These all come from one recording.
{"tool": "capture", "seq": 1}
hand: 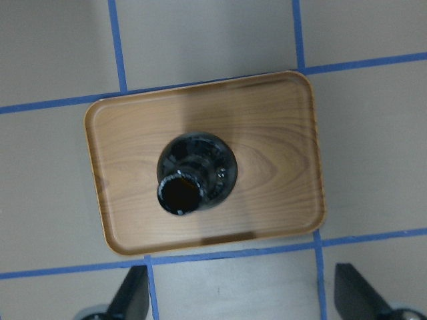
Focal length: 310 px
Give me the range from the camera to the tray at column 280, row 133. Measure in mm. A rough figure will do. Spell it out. Four hundred twenty-five millimetres.
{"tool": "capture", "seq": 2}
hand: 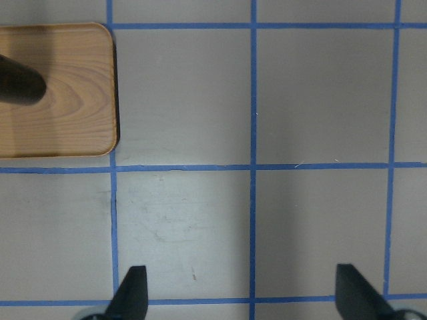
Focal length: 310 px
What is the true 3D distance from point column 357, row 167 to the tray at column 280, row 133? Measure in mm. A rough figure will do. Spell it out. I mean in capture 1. One hundred nineteen millimetres.
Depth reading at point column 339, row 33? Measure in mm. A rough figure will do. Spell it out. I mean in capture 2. Five hundred sixteen millimetres.
